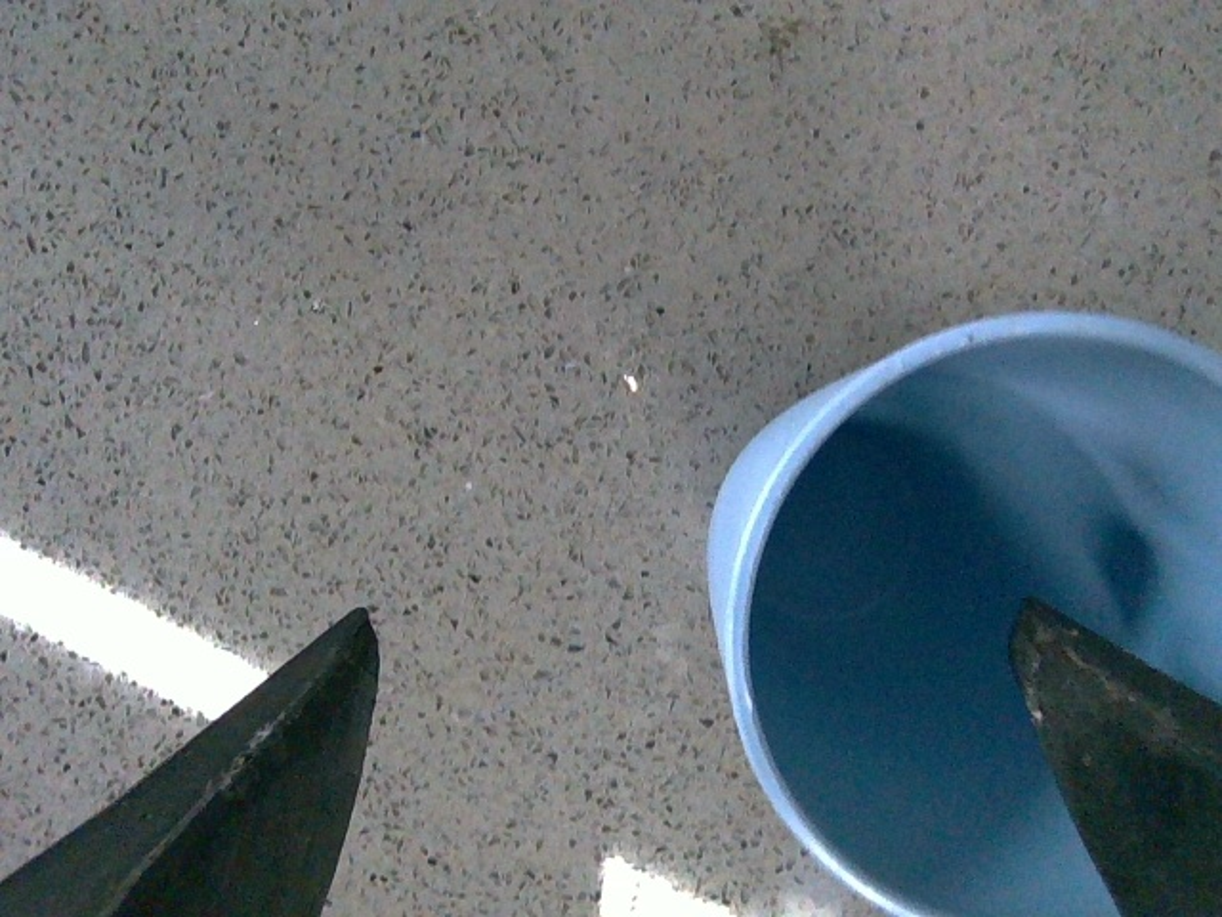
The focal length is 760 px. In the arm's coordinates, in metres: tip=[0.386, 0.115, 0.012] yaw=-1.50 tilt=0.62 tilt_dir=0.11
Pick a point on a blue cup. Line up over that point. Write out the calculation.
Blue cup: at (888, 610)
Spot straight below the gripper: (647, 589)
Gap right in the image ~ 0.061 m
Gap up in the image ~ -0.004 m
Image right, in the arm's axes = (cos(yaw), sin(yaw)) = (cos(-1.50), sin(-1.50)) = (0.071, -0.997)
Image up, in the arm's axes = (-sin(yaw), cos(yaw)) = (0.997, 0.071)
Move = gap right * image right + gap up * image up = 0.061 * (0.071, -0.997) + (-0.004) * (0.997, 0.071) = (0.000, -0.061) m
New position = tip + move = (0.386, 0.115) + (0.000, -0.061) = (0.386, 0.054) m
Distance to move = sqrt(0.000**2 + (-0.061)**2) = 0.061 m
Lined up before moving (within 0.02 m)? 0.061 >= 0.02, so no
